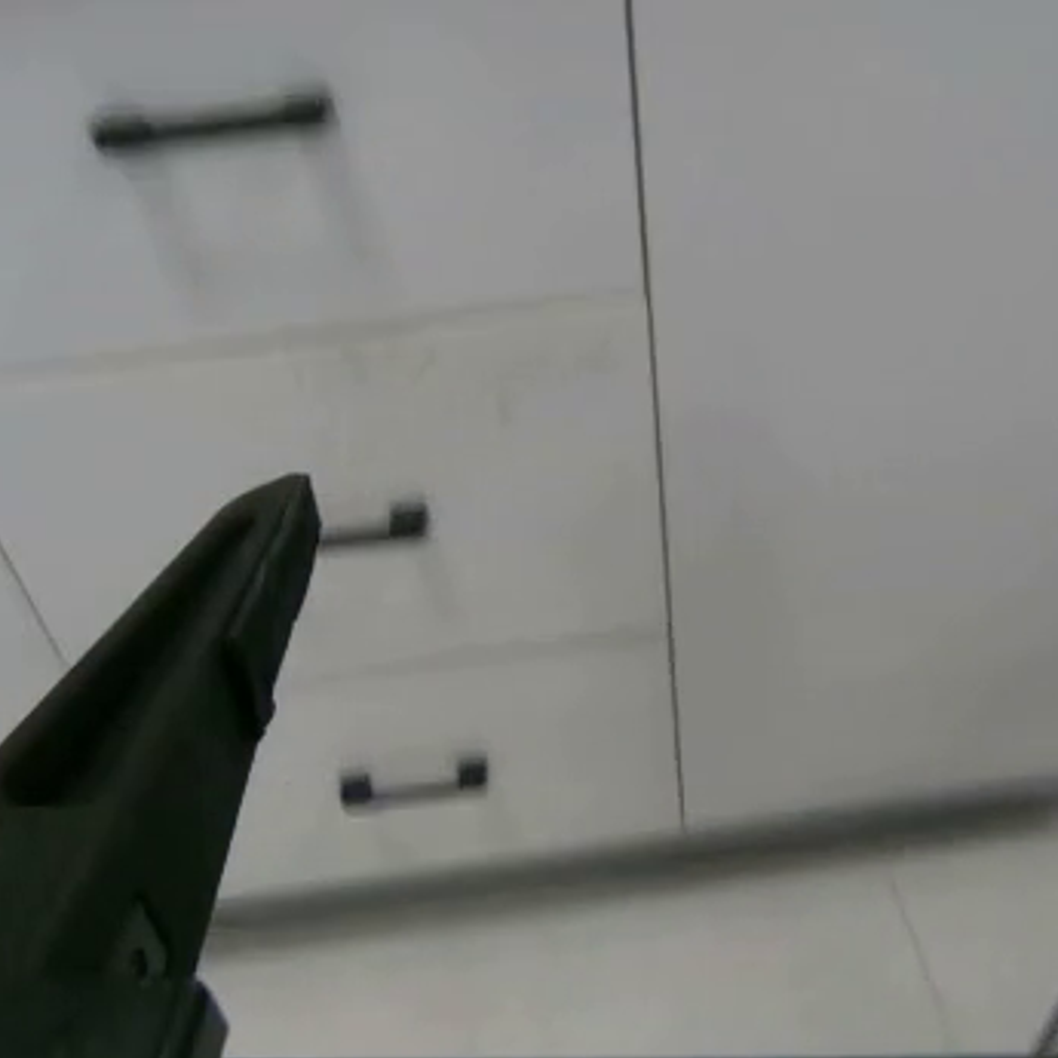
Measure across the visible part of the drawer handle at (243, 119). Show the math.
True span: about 10.1 cm
Edge pixels: (93, 136), (331, 110)
Span in pixels = sqrt((331 - 93)^2 + (136 - 110)^2) = 239 px
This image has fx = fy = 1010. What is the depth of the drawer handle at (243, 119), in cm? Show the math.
Depth = focal length * true span / span in pixels = 1010 * 10.1 / 239 = 42.7 cm
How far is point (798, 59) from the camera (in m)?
0.46
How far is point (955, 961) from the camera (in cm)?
78.3
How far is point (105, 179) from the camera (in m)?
0.46
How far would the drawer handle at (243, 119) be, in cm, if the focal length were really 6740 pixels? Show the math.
Depth = focal length * true span / span in pixels = 6740 * 10.1 / 239 = 284.8 cm
